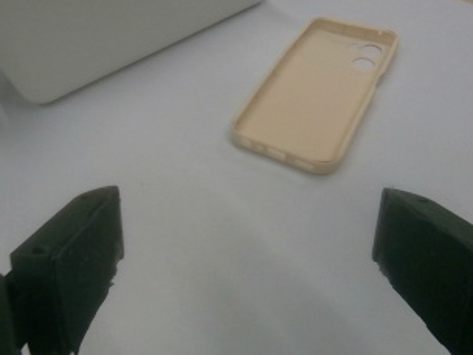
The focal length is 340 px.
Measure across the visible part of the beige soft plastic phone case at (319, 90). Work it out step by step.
Physical size ≈ 8.3 cm
Edges: (274, 68), (364, 112)
Size in the image = √((364 - 274)² + (112 - 68)²) = 100 px
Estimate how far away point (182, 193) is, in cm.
22.1
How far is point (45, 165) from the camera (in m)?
0.244
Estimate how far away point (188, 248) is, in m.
0.197
